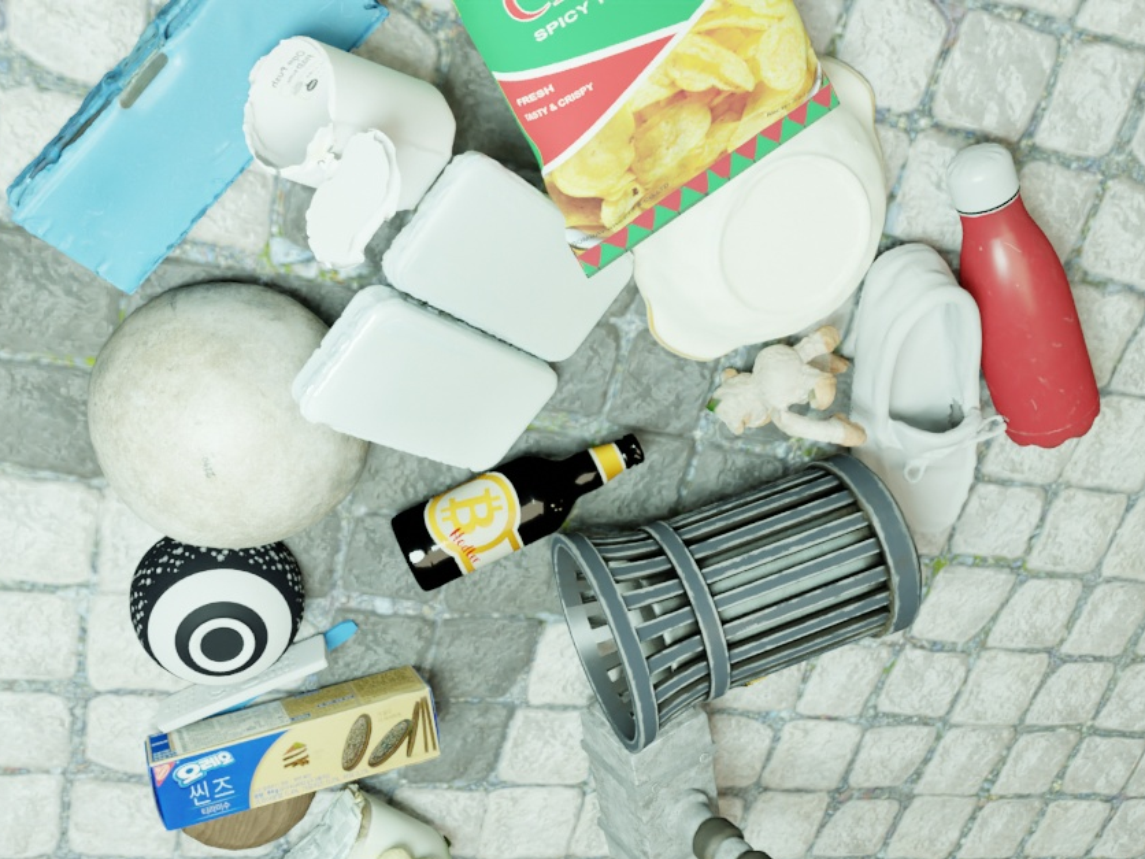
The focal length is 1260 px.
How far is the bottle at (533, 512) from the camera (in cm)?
88.5
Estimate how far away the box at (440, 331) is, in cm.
78.3
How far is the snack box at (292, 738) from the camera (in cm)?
92.0
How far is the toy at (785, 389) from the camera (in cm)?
89.2
